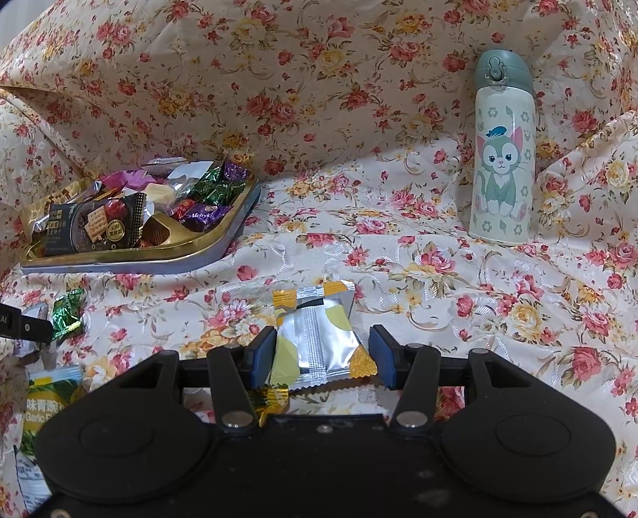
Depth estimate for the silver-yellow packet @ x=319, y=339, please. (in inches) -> 5.4 in.
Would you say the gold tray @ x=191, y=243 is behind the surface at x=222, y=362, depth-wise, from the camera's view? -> Yes.
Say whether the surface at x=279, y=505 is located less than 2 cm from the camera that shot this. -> No.
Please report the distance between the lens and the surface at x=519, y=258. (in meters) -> 0.207 m.
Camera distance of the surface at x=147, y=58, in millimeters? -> 231 mm.
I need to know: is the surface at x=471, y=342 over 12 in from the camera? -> No.
